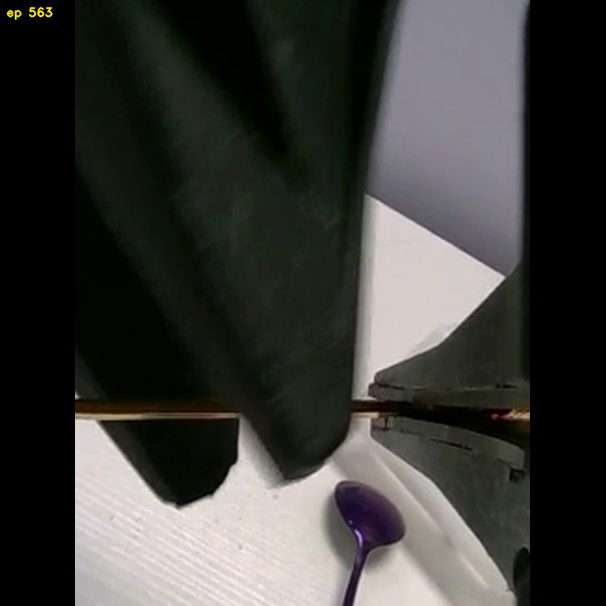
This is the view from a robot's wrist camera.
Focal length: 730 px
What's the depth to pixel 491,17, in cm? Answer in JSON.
{"answer_cm": 63.0}
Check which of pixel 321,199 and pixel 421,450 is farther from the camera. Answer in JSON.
{"answer": "pixel 421,450"}
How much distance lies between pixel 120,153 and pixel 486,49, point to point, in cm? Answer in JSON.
{"answer_cm": 62.1}
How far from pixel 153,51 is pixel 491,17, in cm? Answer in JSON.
{"answer_cm": 61.9}
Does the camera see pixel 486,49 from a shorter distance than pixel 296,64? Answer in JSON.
{"answer": false}
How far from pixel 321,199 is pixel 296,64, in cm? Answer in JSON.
{"answer_cm": 1.7}
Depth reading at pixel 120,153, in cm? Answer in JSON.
{"answer_cm": 8.2}
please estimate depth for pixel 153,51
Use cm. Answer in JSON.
{"answer_cm": 7.4}
